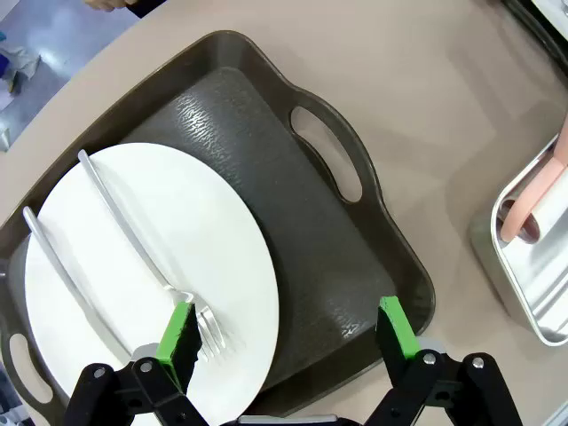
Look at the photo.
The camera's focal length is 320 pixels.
**Give me the range from the camera to the knife at (61, 266).
A: 0.083 m B: 0.143 m C: 0.248 m D: 0.048 m**
C

**Tell me the distance between the camera and point (25, 117).
A: 1.335 m B: 0.735 m**
A

**Point (342, 338) or point (499, 215), farther from camera?
A: point (499, 215) B: point (342, 338)**
B

**I want the one farther from the camera, point (107, 197) or point (42, 97).
A: point (42, 97) B: point (107, 197)**
A

